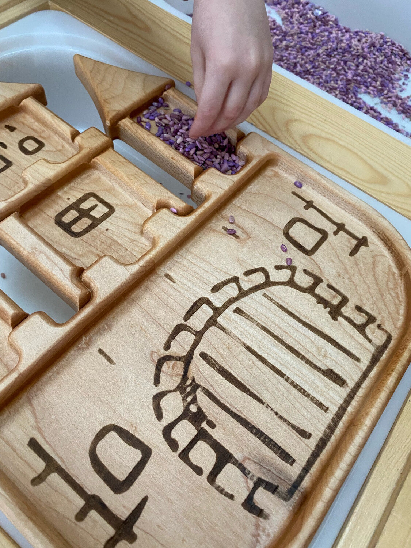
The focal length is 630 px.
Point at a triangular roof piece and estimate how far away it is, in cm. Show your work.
Pixel: (117, 88)
Opposite edges: (75, 73), (160, 94)
Size in pixels = sqrt((160 - 75)^2 + (94 - 73)^2) = 88 px
Actual size ≈ 6.5 cm
Distance from the camera = focal length * actual size / size in pixels = 630 * 6.5 / 88 = 46.5 cm
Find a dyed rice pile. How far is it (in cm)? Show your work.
Pixel: (187, 145)
Opposite edges: (144, 111), (239, 169)
Size in pixels = sqrt((239 - 144)^2 + (169 - 111)^2) = 111 px
Actual size ≈ 8.0 cm
Distance from the camera = focal length * actual size / size in pixels = 630 * 8.0 / 111 = 45.4 cm
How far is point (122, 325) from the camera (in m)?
0.378
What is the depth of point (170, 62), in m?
0.495
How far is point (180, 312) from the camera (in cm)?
38.6
